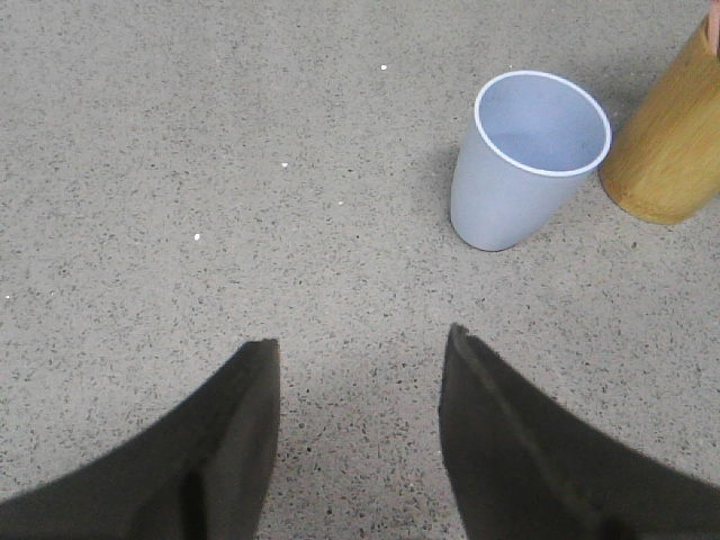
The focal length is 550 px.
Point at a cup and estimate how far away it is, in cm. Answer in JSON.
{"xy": [538, 135], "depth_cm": 36.1}
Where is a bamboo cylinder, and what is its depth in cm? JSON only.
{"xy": [660, 168], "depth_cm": 37.6}
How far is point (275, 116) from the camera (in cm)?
43.3
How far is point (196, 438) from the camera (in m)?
0.077
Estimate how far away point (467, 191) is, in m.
0.340
